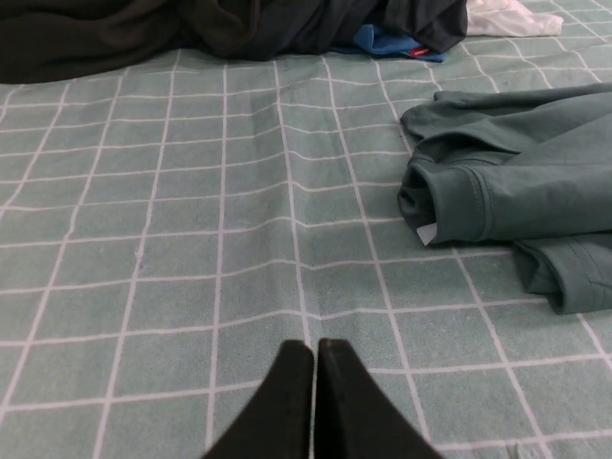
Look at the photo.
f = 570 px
Camera-wise, the point at (x=441, y=19) or the point at (x=350, y=292), which is closer?
=> Going with the point at (x=350, y=292).
Estimate the distance between the camera and the point at (x=150, y=74).
=> 54.5 cm.
Estimate how far the point at (x=91, y=327) lies from the point at (x=150, y=74) in the physical scene.
=> Straight line: 31.8 cm.
